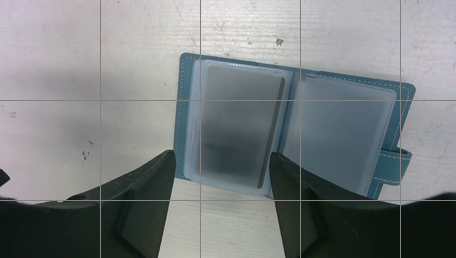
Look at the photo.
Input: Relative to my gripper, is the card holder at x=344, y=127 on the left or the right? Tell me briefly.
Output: The card holder at x=344, y=127? right.
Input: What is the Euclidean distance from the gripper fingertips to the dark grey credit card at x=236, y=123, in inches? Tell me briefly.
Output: Around 1.2 inches, I'd say.
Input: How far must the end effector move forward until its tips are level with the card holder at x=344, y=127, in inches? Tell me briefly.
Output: Something like 0.4 inches.
